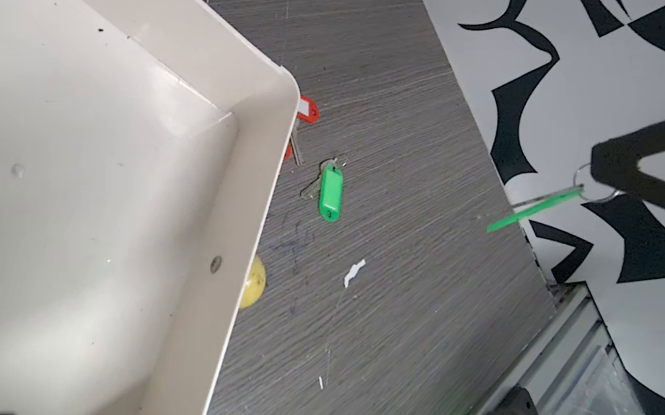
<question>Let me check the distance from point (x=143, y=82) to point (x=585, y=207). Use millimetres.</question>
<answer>It's about 591 mm.</answer>
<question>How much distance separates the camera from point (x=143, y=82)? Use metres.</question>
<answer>0.248 m, roughly.</answer>
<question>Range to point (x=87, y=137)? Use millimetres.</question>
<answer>About 221 mm from the camera.</answer>
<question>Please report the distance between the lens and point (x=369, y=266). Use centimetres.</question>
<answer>44.9 cm.</answer>
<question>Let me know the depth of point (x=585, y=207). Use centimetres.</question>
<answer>It's 67.0 cm away.</answer>
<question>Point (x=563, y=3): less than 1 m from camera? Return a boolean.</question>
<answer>true</answer>
